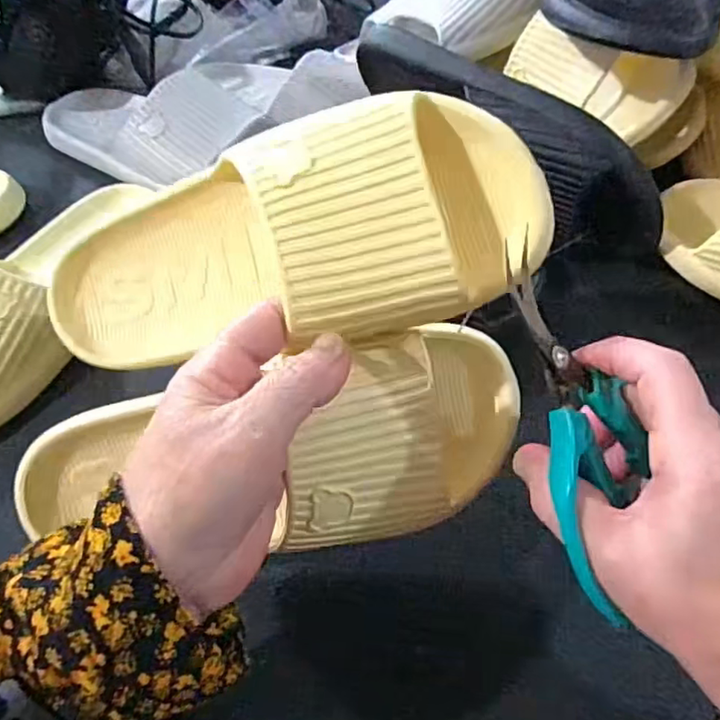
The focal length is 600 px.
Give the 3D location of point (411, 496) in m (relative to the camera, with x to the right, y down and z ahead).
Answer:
(0.024, 0.064, 0.280)

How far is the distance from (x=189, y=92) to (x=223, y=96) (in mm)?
28

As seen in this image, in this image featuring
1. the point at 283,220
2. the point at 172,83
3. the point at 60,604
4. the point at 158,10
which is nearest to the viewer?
the point at 60,604

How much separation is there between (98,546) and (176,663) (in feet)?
0.143

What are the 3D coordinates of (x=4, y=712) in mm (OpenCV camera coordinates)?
(-107, 106, 179)

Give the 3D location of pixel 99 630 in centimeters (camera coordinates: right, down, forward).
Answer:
(-7.5, 7.8, 17.2)

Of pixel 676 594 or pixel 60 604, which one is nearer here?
pixel 60 604

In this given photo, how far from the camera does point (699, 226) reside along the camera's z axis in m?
0.428

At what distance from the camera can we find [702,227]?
1.401 ft

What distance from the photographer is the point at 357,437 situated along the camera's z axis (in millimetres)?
261

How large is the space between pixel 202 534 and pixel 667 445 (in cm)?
16.1

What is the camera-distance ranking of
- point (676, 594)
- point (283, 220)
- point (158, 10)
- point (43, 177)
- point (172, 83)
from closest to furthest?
point (676, 594)
point (283, 220)
point (172, 83)
point (43, 177)
point (158, 10)

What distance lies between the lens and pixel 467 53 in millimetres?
479

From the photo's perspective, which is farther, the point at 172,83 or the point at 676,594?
the point at 172,83

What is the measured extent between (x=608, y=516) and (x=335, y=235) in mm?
146

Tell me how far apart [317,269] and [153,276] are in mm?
114

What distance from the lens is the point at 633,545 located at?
20.6cm

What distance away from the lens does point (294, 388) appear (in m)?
0.210

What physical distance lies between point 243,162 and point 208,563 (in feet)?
0.509

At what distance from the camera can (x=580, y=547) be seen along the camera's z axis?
215 millimetres

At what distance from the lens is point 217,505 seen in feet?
0.622

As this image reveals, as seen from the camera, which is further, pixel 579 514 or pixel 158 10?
pixel 158 10

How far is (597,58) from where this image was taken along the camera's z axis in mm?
428
